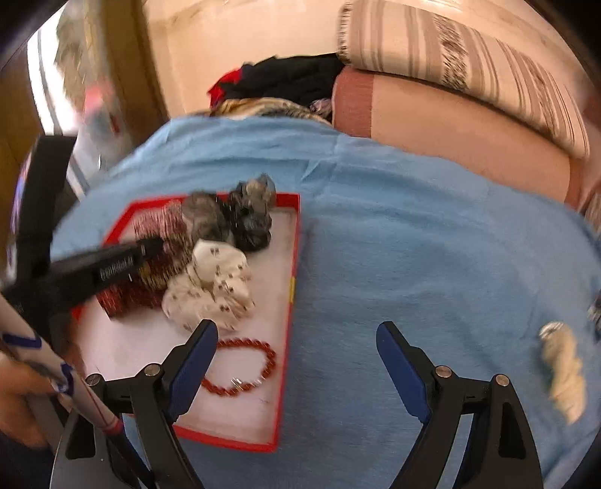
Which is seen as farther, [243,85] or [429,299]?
[243,85]

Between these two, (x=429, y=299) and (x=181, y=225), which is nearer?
(x=429, y=299)

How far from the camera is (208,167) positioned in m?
0.391

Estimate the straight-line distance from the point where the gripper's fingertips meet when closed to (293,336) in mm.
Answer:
72

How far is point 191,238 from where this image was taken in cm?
22.4

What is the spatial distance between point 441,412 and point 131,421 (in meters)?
0.236

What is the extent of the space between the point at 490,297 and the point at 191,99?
1.311m

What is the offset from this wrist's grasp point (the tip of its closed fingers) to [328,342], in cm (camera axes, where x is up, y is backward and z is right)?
(-3.4, -6.0, 2.6)

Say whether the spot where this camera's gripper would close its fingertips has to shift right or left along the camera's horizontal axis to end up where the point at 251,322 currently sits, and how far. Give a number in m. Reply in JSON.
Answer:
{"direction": "left", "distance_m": 0.041}

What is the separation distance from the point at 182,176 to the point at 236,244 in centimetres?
26.9

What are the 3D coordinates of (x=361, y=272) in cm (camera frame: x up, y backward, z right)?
(-1.2, -23.2, 6.6)

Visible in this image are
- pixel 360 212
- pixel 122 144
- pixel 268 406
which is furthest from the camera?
pixel 122 144

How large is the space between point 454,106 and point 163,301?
2.098 feet

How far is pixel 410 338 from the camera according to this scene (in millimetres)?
184

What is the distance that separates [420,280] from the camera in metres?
0.219

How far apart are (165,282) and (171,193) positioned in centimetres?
22.9

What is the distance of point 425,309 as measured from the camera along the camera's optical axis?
199 mm

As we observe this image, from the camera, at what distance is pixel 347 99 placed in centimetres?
45.9

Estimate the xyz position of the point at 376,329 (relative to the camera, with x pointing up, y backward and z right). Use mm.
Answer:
(-62, -193, 71)

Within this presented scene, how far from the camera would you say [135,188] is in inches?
15.00

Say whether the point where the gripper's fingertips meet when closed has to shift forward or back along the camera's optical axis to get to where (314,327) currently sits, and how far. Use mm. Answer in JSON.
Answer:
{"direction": "forward", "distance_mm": 71}

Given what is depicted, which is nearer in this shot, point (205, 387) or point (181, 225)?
point (205, 387)

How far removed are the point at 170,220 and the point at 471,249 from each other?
37.8 cm

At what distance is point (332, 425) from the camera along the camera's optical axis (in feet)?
0.467

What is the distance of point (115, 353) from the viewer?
0.171 metres

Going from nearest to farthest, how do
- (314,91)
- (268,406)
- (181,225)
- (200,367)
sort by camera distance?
(200,367) → (268,406) → (181,225) → (314,91)

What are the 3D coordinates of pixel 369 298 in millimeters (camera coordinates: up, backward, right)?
(-37, -212, 70)
